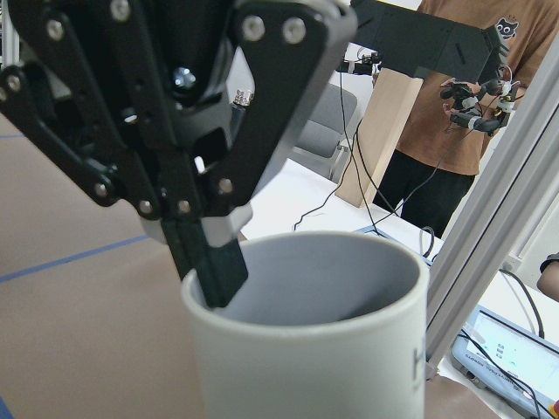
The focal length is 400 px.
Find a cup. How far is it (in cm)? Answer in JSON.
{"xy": [319, 338], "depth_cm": 13.4}
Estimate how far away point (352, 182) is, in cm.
121.4
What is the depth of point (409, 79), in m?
1.07
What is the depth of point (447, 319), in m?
0.48
